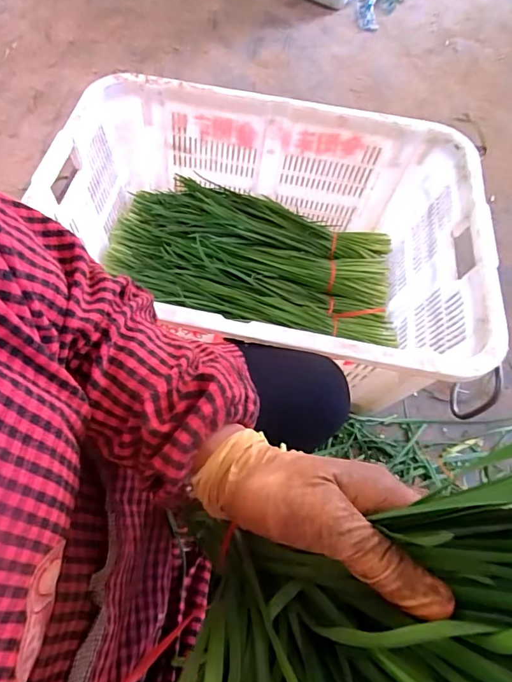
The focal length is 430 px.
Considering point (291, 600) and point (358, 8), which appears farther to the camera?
point (358, 8)

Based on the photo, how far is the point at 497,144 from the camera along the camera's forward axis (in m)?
1.20

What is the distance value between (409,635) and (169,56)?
1.46 metres

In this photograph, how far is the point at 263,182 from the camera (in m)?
0.88

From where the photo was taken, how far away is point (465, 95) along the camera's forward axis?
49.94 inches

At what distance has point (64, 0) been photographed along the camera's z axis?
1232 mm

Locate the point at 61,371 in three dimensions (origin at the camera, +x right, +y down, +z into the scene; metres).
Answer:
(-0.119, 0.017, 0.255)

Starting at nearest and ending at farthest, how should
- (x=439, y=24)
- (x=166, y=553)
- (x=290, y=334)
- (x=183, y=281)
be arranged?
(x=166, y=553) < (x=290, y=334) < (x=183, y=281) < (x=439, y=24)

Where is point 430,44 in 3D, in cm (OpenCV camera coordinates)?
(54.7, -94.8, 130.9)

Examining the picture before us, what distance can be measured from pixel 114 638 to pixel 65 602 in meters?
0.07

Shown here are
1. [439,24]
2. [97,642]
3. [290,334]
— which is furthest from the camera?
[439,24]

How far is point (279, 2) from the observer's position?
1.41 m

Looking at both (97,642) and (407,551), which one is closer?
(407,551)

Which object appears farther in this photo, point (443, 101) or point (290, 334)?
point (443, 101)

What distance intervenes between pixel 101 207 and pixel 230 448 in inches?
26.69

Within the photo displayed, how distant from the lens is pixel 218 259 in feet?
2.69

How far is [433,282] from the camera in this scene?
737mm

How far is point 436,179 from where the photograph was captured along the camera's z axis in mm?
775

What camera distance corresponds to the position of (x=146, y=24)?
1.20m

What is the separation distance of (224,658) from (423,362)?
390 millimetres

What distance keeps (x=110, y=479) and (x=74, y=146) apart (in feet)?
1.82

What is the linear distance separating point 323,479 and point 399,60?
1474 millimetres

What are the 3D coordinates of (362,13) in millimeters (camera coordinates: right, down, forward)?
(356, -1114, 1365)
